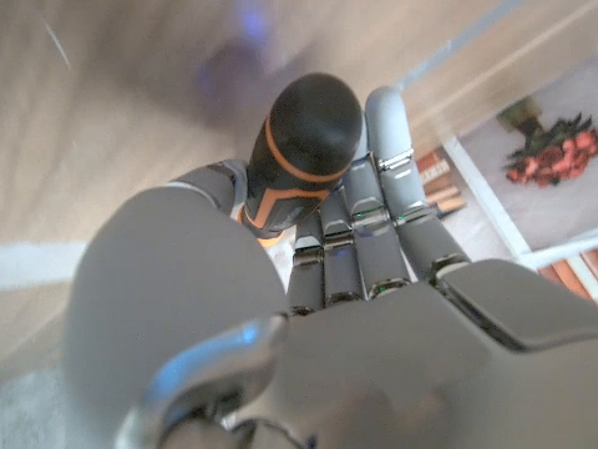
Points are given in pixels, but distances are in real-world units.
| the spot at pixel column 30, row 44 ↔ the spot at pixel column 572, row 258 distance | 51 cm |
| farther from lens, the spot at pixel column 505, row 232 or the spot at pixel column 247, row 173 | the spot at pixel column 505, row 232 |
| sensor-to-spot at pixel column 192, row 110 distance | 13 cm |
